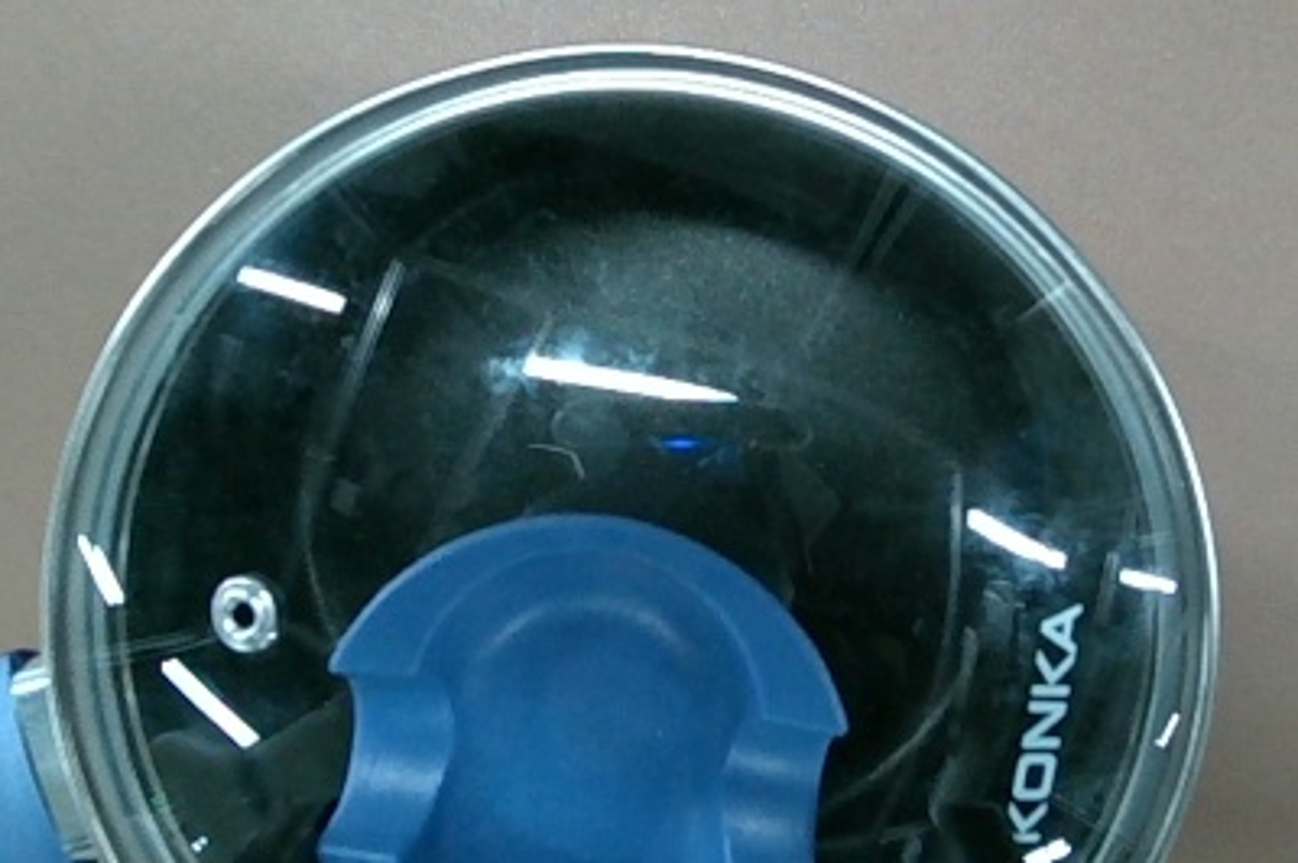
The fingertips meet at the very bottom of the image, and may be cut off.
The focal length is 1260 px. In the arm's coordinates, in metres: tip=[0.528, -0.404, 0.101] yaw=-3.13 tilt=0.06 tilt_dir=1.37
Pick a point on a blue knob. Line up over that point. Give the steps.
Blue knob: pixel (595, 718)
Spot straight below the gripper: (645, 849)
Offset right in the picture ≈ -0.003 m
Offset up in the picture ≈ 0.028 m
Picture right, in the arm's axes = (cos(yaw), sin(yaw)) = (cos(-3.13), sin(-3.13)) = (-1.000, -0.012)
Picture up, in the arm's axes = (-sin(yaw), cos(yaw)) = (0.012, -1.000)
Move = offset right × picture right + offset up × picture up = -0.003 × (-1.000, -0.012) + 0.028 × (0.012, -1.000) = (0.003, -0.028) m
Goal = tip + move = (0.528, -0.404) + (0.003, -0.028) = (0.531, -0.432) m
Distance to move = √(0.003² + (-0.028)²) = 0.028 m
Lined up before moving (within 0.02 m)? 0.028 ≥ 0.02, so no
